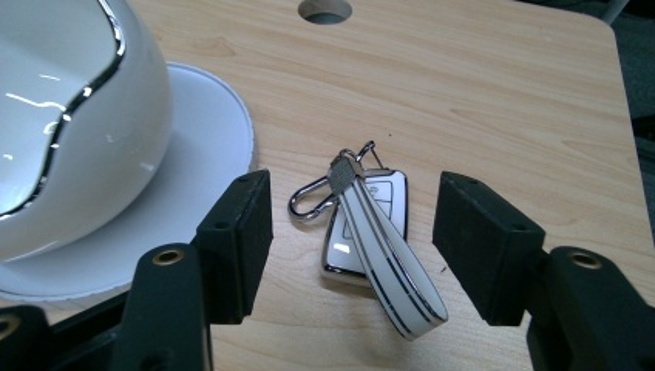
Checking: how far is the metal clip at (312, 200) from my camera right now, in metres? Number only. 0.195
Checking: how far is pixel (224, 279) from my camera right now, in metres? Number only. 0.072
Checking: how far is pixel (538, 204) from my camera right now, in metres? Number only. 0.196
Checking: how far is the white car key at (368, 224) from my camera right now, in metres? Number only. 0.147
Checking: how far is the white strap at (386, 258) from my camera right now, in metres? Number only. 0.135
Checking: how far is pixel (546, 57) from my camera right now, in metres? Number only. 0.272
